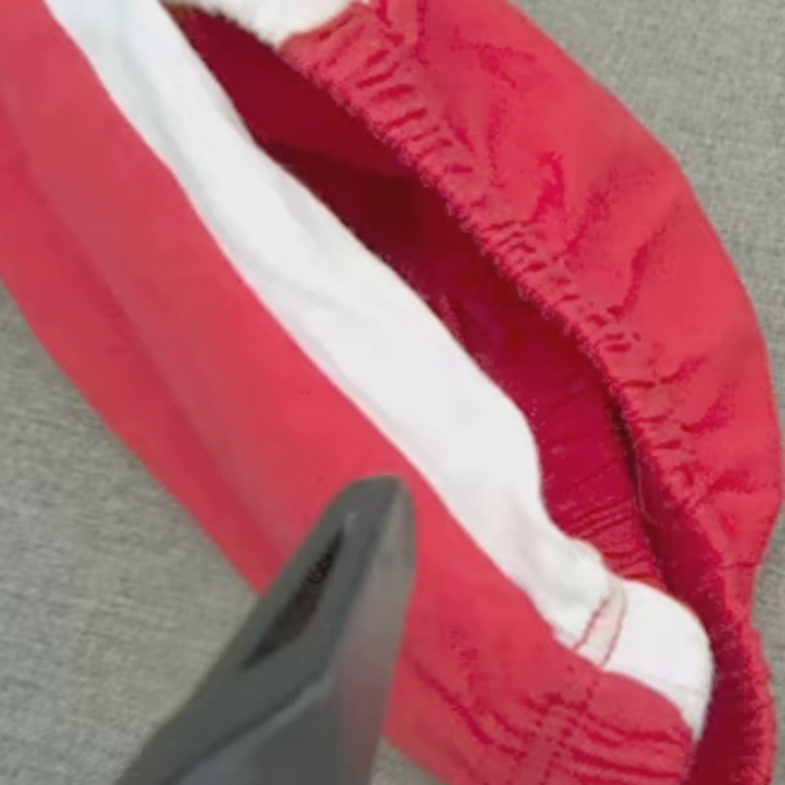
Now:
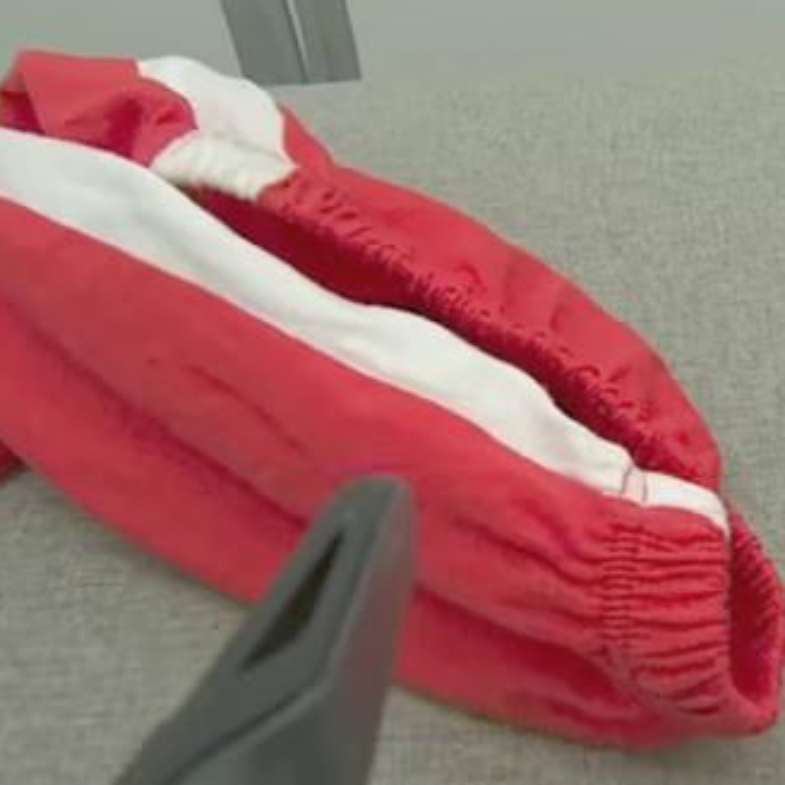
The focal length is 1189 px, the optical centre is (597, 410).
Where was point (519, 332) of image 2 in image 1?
[568, 307]
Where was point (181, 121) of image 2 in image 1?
out of view
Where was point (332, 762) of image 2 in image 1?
on the gripper
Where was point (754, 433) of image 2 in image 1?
out of view
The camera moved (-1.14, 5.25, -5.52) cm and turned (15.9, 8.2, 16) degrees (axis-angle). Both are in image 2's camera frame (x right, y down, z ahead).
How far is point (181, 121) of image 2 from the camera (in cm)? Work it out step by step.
Match in image 1: out of view, so can't triangulate
Depth ≈ 23.9 cm
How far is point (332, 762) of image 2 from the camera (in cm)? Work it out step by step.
Match in image 1: it moves with the camera, so can't triangulate
Depth ≈ 8.3 cm
